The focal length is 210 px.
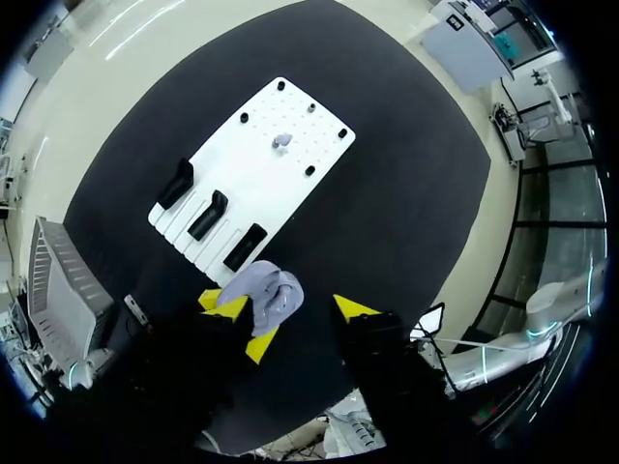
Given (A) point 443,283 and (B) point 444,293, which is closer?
(A) point 443,283

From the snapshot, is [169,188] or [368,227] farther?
[368,227]

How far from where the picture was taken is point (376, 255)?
29.7cm

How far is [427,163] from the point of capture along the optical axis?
0.317 metres

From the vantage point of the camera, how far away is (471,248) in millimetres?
1107

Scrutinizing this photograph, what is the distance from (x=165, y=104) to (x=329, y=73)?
284 mm

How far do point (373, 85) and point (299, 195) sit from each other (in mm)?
268

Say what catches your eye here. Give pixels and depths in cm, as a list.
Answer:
- single lavender earbud (281, 142): 24.0 cm
- white board (262, 169): 26.3 cm

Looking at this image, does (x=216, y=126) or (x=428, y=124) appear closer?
(x=216, y=126)

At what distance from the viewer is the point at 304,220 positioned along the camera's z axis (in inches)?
10.92

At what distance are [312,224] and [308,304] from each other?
115mm

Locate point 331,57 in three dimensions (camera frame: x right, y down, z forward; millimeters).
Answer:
(63, -320, 287)

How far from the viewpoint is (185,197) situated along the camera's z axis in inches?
9.65

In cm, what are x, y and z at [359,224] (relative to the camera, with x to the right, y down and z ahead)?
(9.0, -0.1, 29.1)

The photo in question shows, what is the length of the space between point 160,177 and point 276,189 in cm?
17.4

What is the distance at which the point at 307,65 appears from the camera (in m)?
0.279

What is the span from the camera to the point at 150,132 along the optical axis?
0.776 ft

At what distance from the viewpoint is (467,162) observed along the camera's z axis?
0.342 meters
